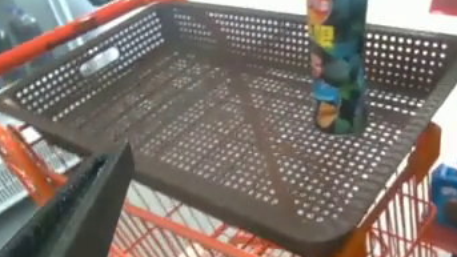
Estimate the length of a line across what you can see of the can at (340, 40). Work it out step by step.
True size ≈ 5.4 cm
Endpoints: (311, 40), (364, 40)
Size in pixels = 364 − 311 = 53 px
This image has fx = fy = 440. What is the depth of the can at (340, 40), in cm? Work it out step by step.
Depth = focal length × true size / size in pixels = 440 × 5.4 / 53 = 44.8 cm
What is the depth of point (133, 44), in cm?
68.2
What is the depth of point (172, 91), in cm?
63.8
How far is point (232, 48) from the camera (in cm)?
67.0
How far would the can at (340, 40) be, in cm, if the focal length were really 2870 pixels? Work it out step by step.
Depth = focal length × true size / size in pixels = 2870 × 5.4 / 53 = 292.4 cm
